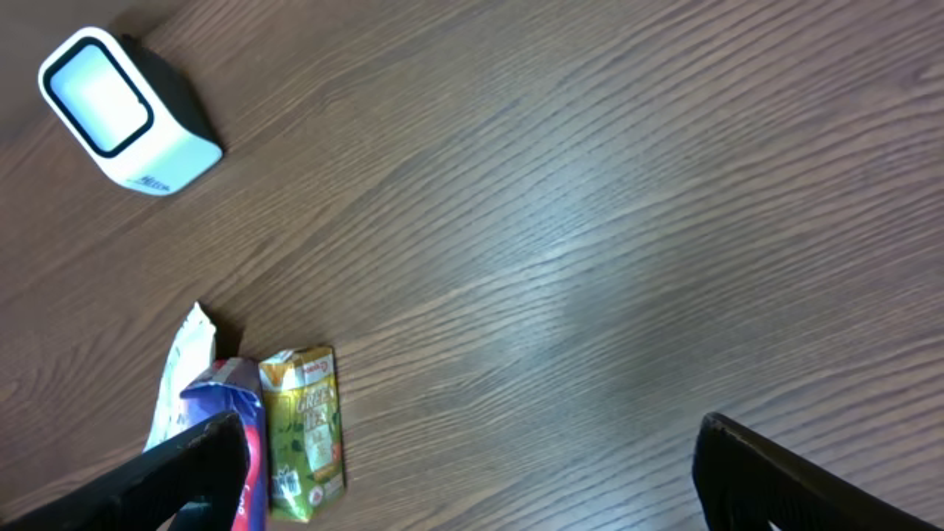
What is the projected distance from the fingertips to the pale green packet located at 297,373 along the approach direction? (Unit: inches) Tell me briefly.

Estimated 9.5 inches.

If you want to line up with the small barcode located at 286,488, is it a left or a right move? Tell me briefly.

Left, judging by the image.

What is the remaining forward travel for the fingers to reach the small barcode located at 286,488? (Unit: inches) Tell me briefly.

Roughly 7.7 inches.

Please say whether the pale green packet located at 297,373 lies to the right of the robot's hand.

No

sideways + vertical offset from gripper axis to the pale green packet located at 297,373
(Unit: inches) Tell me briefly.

Go 5.5 inches to the left and 6.7 inches down.

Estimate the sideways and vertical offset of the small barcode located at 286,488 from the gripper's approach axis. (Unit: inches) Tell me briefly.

You'd move 5.7 inches to the left and 9.8 inches down.

